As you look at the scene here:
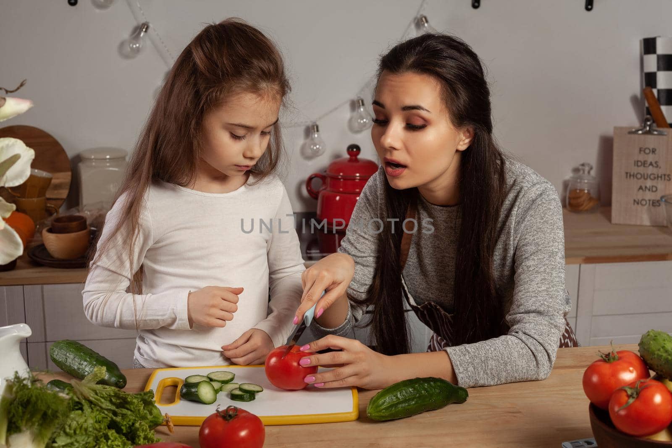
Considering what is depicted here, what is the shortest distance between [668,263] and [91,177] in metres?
2.11

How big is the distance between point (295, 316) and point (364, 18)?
5.57 feet

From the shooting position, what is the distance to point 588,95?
8.97ft

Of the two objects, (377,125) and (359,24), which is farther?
(359,24)

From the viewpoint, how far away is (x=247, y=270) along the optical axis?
1.43m

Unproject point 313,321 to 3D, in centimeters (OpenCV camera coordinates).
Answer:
(-5, 22, 144)

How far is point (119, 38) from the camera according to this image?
238 centimetres

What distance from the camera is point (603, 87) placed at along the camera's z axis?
2732 millimetres

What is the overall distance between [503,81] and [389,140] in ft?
5.04

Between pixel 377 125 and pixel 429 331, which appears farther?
pixel 429 331

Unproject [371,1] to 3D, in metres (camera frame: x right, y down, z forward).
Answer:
(0.14, -0.86, 2.48)

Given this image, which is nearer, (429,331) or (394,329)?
(394,329)

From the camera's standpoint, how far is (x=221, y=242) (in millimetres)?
1398

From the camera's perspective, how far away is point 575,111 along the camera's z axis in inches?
108

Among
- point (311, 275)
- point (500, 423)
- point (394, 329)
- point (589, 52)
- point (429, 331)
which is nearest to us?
point (500, 423)

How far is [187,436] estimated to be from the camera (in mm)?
935

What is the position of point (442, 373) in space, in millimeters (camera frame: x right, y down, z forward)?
(183, 257, 1104)

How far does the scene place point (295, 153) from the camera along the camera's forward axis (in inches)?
102

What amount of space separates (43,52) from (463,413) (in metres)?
2.06

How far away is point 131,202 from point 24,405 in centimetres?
69

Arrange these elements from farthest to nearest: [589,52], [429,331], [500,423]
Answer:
[589,52] > [429,331] > [500,423]

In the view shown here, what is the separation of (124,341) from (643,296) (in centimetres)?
184

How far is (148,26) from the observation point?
2.35m
